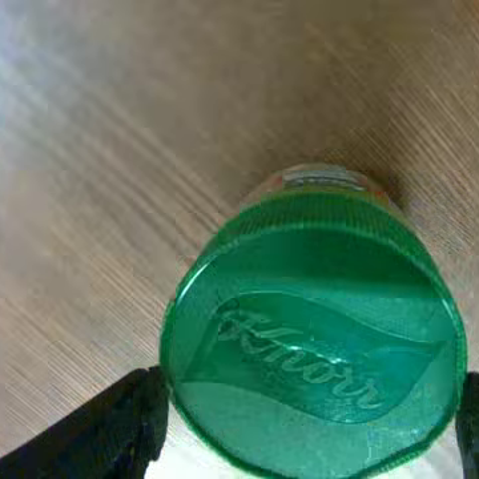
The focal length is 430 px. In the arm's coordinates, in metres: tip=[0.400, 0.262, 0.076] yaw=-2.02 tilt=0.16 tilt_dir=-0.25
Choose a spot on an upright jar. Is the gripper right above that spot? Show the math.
Upright jar: at (314, 353)
Spot straight below the gripper: (298, 396)
Gap right in the image ≈ 0.003 m
Gap up in the image ≈ 0.012 m
Image right, in the arm's axes = (cos(yaw), sin(yaw)) = (cos(-2.02), sin(-2.02)) = (-0.434, -0.901)
Image up, in the arm's axes = (-sin(yaw), cos(yaw)) = (0.901, -0.434)
Move = gap right × image right + gap up × image up = 0.003 × (-0.434, -0.901) + 0.012 × (0.901, -0.434) = (0.010, -0.008) m
Goal = tip + move = (0.400, 0.262) + (0.010, -0.008) = (0.410, 0.254) m
Length of the move = √(0.010² + (-0.008)²) = 0.013 m
Lined up (within 0.02 m)? 0.013 < 0.02, so yes
